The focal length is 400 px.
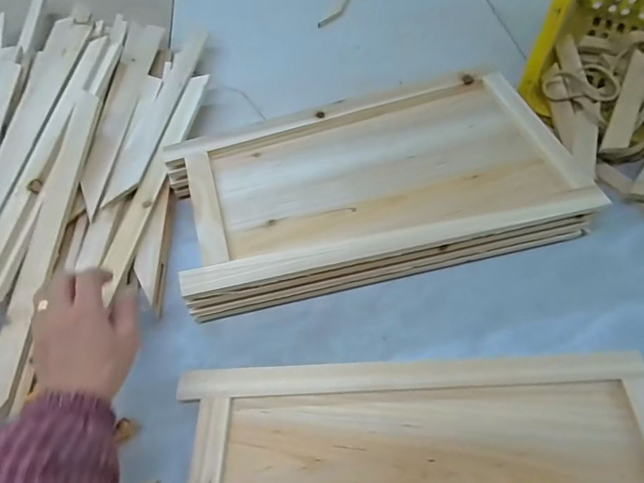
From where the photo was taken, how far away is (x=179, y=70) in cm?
64.2

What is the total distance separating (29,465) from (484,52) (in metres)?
0.785

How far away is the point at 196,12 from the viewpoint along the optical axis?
2.527ft

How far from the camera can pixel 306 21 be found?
0.749 m

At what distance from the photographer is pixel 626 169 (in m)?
0.544

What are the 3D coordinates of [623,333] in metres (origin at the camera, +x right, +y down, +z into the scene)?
(0.327, 0.100, 0.439)

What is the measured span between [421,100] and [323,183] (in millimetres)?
180

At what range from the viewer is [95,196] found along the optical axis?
1.584ft

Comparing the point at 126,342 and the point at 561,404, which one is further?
the point at 561,404

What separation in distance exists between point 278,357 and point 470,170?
0.995ft

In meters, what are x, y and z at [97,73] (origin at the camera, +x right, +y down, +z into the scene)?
(-0.311, -0.233, 0.561)

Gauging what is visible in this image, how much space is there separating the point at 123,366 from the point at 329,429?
0.190m

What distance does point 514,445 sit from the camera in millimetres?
369

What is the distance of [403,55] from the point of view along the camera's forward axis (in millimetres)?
723

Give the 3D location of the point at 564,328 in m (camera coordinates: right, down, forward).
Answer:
(0.261, 0.094, 0.434)

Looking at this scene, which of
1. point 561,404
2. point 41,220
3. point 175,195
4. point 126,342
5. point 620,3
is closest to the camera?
point 126,342

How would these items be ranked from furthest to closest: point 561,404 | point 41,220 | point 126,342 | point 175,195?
point 175,195
point 41,220
point 561,404
point 126,342

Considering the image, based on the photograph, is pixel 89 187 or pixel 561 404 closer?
pixel 561 404

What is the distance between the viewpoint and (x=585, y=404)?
15.19 inches

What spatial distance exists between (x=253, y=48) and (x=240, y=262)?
1.638 ft

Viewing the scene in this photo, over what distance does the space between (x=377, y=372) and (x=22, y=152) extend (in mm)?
488

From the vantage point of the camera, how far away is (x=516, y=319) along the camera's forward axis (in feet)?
1.458
